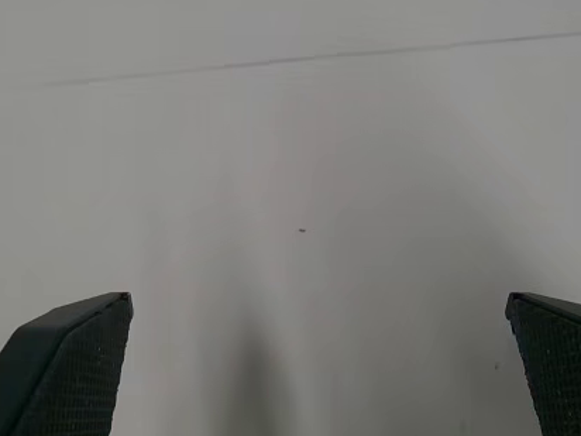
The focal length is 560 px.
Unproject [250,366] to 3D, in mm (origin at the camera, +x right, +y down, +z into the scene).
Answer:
(-12, 44, 162)

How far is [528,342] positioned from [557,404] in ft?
0.04

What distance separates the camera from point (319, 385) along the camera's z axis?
15.5 cm

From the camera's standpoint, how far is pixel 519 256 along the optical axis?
0.18 meters

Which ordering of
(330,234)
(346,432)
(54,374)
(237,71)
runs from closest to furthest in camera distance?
(54,374)
(346,432)
(330,234)
(237,71)

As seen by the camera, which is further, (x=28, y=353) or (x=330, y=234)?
(x=330, y=234)

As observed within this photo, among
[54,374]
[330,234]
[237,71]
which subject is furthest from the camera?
[237,71]

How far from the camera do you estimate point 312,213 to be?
0.20 m

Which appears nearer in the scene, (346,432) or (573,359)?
(573,359)

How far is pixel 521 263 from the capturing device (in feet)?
0.57

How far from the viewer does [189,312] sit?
17.8 cm

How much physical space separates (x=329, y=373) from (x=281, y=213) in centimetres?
6.5

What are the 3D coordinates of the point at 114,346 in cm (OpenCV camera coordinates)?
(-3.0, 2.2, 9.1)

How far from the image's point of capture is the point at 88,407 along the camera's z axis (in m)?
0.08

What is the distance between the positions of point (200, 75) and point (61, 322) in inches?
8.48

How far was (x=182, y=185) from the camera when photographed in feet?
0.72

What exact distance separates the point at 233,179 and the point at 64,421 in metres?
0.15

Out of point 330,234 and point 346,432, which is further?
point 330,234

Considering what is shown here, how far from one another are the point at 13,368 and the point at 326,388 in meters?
0.10

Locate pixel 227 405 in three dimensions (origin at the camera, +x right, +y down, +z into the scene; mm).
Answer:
(-18, 54, 155)

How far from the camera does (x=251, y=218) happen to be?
202 mm

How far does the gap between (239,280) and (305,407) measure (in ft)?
0.17

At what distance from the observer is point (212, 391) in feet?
0.52
